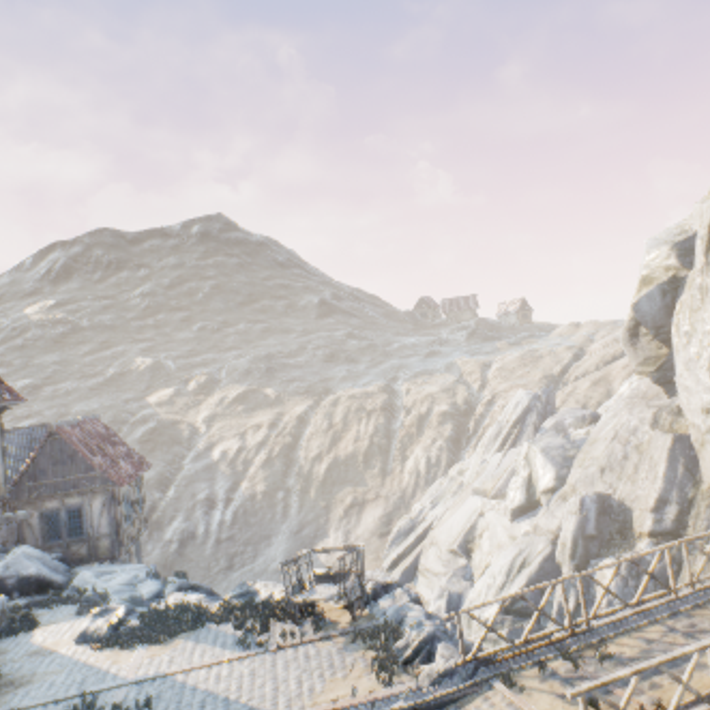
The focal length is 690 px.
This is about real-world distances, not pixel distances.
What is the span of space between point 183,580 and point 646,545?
67.7 ft

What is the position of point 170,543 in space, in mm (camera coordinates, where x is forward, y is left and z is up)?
(56220, 13838, -14400)

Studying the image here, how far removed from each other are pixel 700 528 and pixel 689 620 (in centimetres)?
1816

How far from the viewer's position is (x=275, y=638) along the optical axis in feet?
60.2

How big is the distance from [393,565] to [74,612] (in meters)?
28.4

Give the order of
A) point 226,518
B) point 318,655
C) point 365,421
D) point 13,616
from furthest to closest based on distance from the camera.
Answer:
point 365,421, point 226,518, point 13,616, point 318,655

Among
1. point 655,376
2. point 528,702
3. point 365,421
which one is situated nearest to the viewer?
point 528,702

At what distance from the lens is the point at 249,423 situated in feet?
245

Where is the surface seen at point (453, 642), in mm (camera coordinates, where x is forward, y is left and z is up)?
(15500, -2276, -6320)

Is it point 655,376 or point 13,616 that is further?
point 655,376

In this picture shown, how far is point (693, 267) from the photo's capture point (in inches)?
1335

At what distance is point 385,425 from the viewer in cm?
6744

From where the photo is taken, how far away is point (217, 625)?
20.2 metres

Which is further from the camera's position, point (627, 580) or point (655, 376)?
point (655, 376)

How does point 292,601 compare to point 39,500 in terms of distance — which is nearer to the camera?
point 292,601

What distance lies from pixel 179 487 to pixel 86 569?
112ft

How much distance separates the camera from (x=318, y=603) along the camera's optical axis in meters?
20.4

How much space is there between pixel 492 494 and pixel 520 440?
4617mm

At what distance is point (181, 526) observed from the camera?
189 feet

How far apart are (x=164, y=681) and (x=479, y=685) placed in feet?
24.8

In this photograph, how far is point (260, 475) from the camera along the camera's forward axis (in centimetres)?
6344

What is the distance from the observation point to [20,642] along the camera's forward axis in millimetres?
21902

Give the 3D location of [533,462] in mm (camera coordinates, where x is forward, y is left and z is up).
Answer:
(42288, -11271, -6614)
